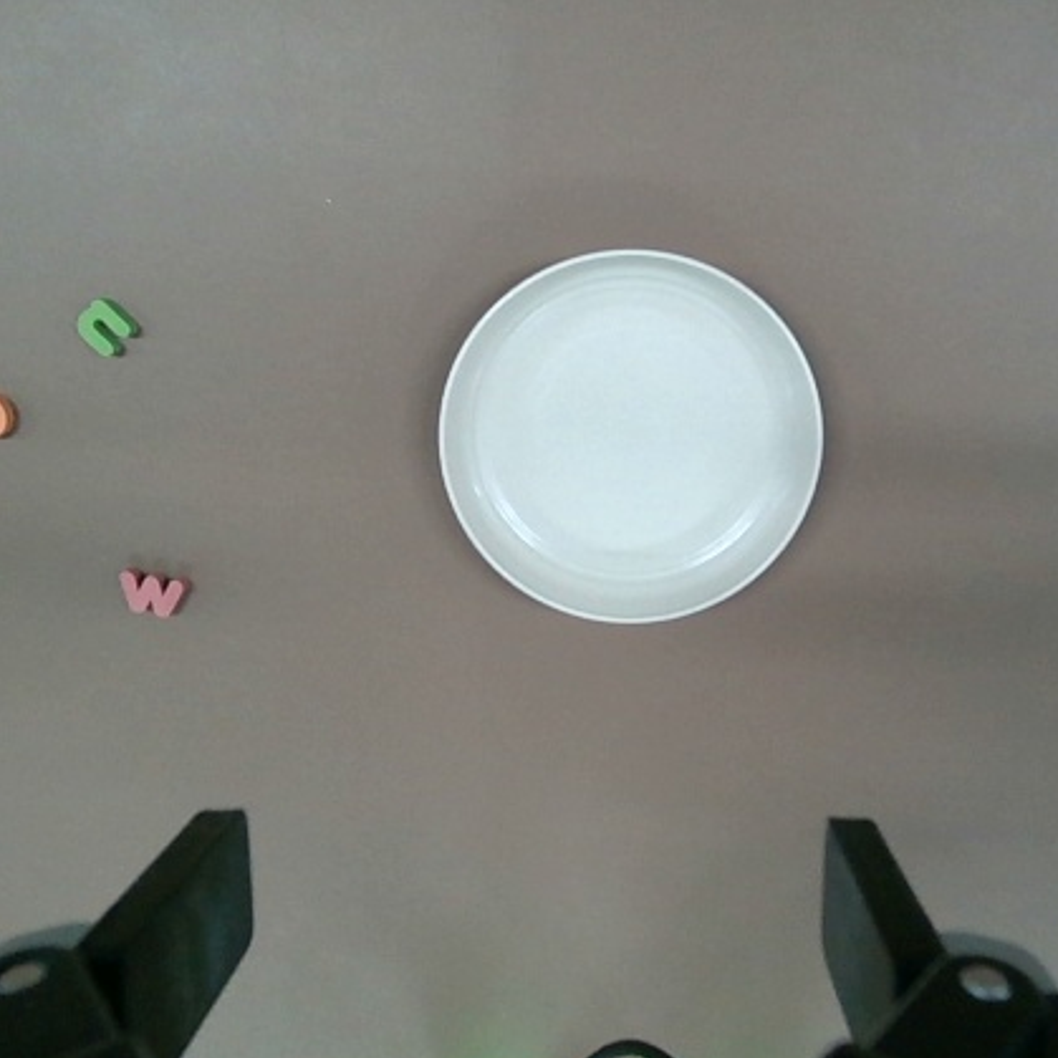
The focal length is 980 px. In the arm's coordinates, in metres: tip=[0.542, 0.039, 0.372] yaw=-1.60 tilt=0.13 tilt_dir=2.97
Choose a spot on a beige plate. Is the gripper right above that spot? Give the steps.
Beige plate: at (635, 435)
Going straight down, the gripper lands at: (594, 427)
Error right in the image ≈ 0.021 m
Error up in the image ≈ -0.004 m
Image right, in the arm's axes = (cos(yaw), sin(yaw)) = (cos(-1.60), sin(-1.60)) = (-0.029, -1.000)
Image up, in the arm's axes = (-sin(yaw), cos(yaw)) = (1.000, -0.029)
Move = error right × image right + error up × image up = 0.021 × (-0.029, -1.000) + (-0.004) × (1.000, -0.029) = (-0.005, -0.021) m
Goal = tip + move = (0.542, 0.039) + (-0.005, -0.021) = (0.537, 0.018) m
Distance to move = √((-0.005)² + (-0.021)²) = 0.022 m
Lined up (within 0.02 m)? 0.022 ≥ 0.02, so no
